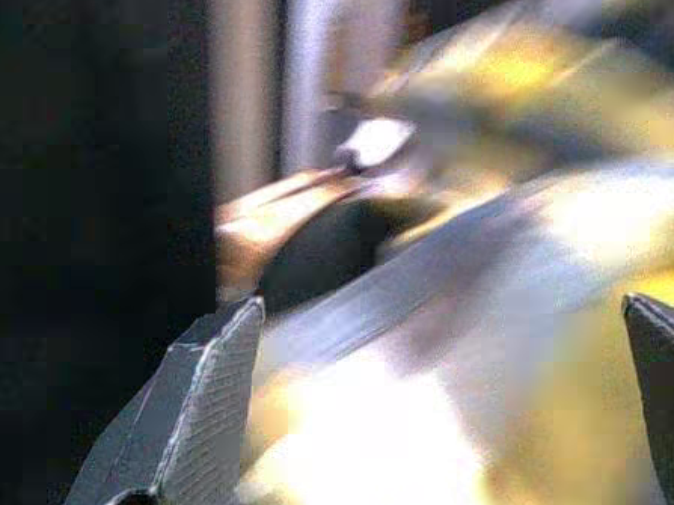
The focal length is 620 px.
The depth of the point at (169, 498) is 7 centimeters.
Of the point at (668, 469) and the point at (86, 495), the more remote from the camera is the point at (668, 469).
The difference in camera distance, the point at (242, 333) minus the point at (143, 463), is 3 centimeters.
